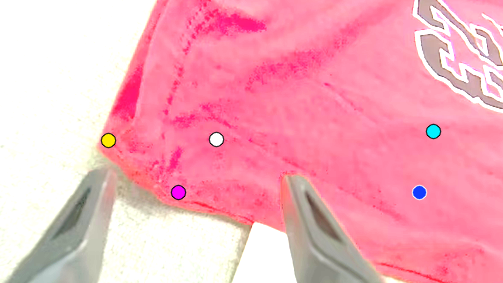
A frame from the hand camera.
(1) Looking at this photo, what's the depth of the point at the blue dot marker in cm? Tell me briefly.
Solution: The camera is 18.4 cm from the point at the blue dot marker.
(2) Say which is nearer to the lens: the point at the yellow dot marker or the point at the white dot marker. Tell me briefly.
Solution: The point at the yellow dot marker sits closer.
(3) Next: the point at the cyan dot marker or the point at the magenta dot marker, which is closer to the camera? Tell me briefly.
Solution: The point at the magenta dot marker, I think.
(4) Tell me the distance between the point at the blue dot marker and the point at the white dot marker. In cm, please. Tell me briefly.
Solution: They're about 9.4 cm apart.
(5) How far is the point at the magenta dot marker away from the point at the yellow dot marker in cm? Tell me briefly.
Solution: Around 2.6 cm, point to point.
